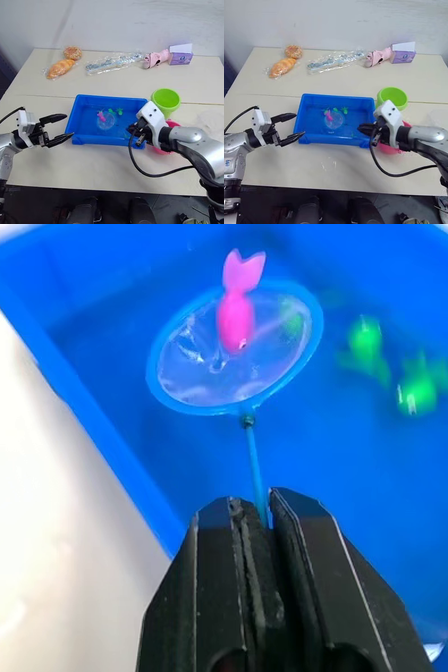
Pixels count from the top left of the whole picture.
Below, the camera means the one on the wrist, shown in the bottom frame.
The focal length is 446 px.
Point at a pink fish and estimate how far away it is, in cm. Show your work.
Location: (237, 314)
Opposite edges: (221, 298), (252, 304)
Size in the image = sqrt((252 - 221)**2 + (304 - 298)**2) = 32 px
Physical size ~ 1.3 cm
Depth = focal length * physical size / size in the image = 446 * 1.3 / 32 = 18.1 cm
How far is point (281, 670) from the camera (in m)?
0.061
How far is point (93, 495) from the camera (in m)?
0.242
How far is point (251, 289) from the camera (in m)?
0.194
